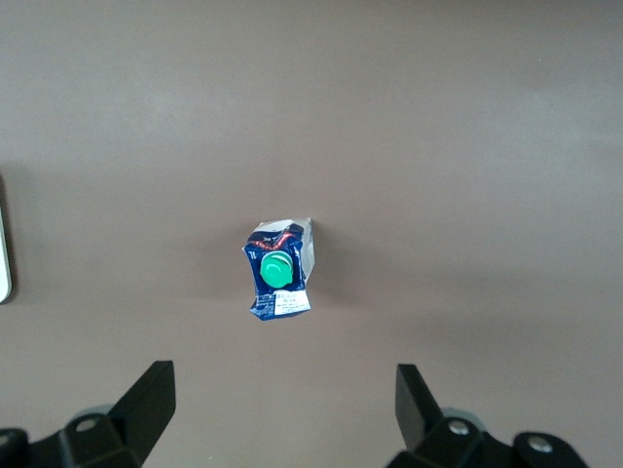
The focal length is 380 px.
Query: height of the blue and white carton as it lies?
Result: In this pose, the height of the blue and white carton is 0.208 meters.
